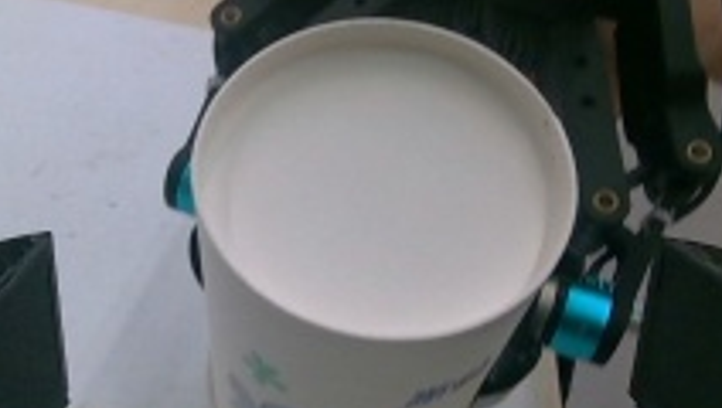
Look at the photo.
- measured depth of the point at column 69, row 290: 28.8 cm
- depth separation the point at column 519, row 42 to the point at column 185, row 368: 8.8 cm
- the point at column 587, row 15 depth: 17.7 cm
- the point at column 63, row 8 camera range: 47.7 cm
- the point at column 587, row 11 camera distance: 17.7 cm
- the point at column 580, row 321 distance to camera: 15.3 cm
